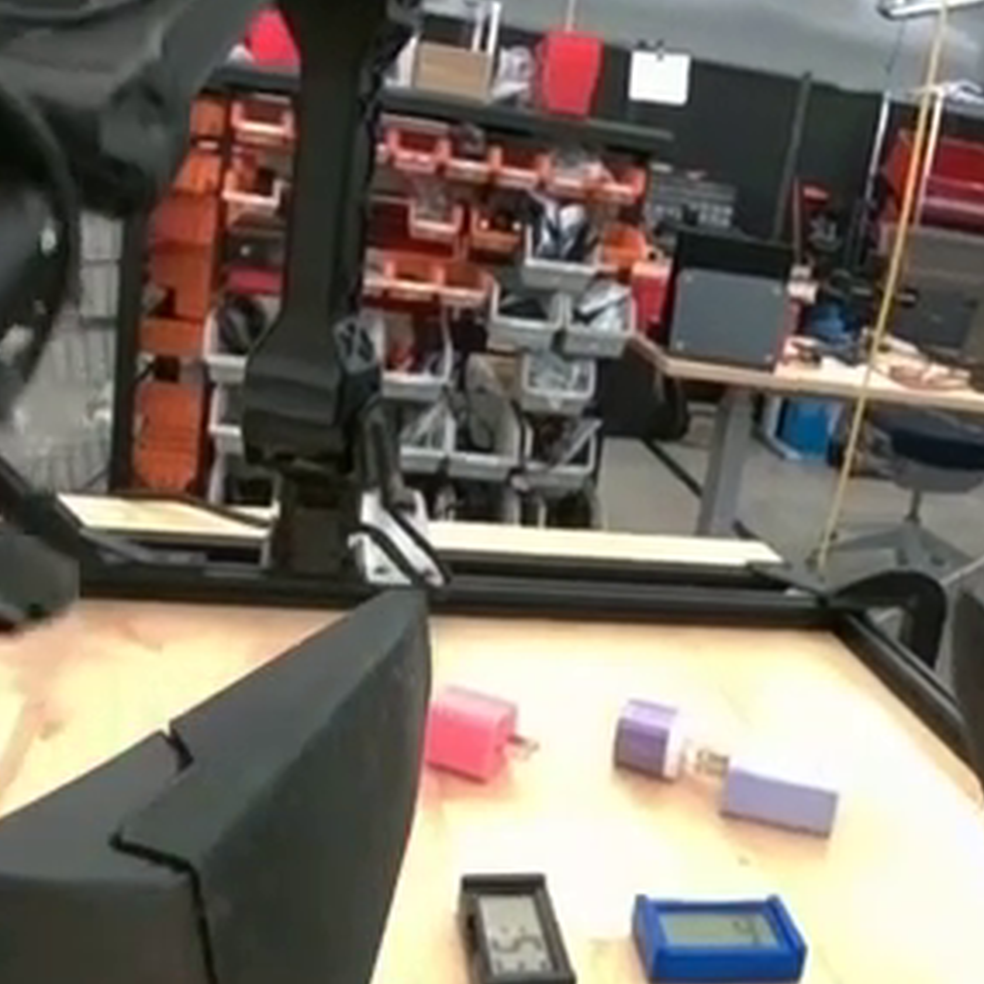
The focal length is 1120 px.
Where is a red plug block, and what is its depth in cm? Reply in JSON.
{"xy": [474, 719], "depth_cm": 53.3}
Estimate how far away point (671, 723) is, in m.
0.561
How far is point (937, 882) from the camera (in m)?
0.506
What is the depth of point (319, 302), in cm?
65.1
